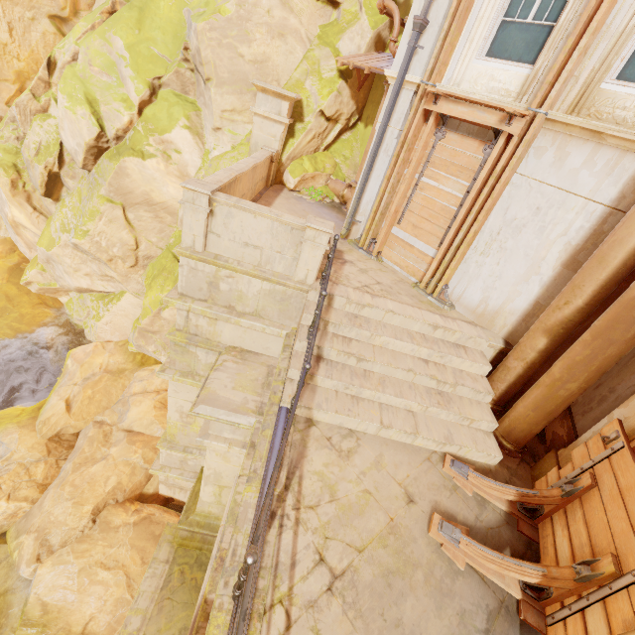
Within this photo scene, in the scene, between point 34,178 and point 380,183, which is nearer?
point 380,183

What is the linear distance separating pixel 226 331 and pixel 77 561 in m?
7.33

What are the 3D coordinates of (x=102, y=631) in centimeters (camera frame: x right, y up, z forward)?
(-519, -759, 768)

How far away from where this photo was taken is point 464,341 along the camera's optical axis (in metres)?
6.11

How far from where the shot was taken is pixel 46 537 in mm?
8227

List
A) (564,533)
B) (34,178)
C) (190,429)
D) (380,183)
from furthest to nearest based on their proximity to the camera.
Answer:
1. (34,178)
2. (190,429)
3. (380,183)
4. (564,533)

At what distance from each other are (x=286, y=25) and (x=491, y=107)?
796 cm

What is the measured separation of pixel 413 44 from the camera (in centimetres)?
611

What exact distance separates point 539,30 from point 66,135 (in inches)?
549

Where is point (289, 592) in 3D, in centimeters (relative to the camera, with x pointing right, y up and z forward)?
(-27, -267, 308)

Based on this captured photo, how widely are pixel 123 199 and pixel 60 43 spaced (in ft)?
18.3

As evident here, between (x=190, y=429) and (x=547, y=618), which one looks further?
(x=190, y=429)

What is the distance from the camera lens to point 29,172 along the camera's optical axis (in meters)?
12.7

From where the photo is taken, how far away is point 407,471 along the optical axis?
14.9ft

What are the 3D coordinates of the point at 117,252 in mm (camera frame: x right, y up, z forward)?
(-7492, 2435, 11898)

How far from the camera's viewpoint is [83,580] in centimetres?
791

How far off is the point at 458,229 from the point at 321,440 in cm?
496

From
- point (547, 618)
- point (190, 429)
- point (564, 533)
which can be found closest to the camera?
point (547, 618)

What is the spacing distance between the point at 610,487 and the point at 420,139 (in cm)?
667

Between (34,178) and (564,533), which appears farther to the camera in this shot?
(34,178)

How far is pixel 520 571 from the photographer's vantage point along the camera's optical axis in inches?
140

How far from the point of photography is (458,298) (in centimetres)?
688

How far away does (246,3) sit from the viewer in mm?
9414
